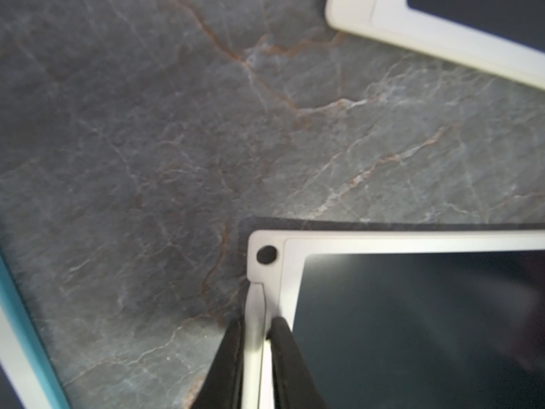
For alignment with the tablet @ (400,352), would you move the gripper left or right?
Answer:
right
From the tips of the fingers, how far forward along the approach axis is the tablet @ (400,352), in cm? Digits only.
Answer:
0.5
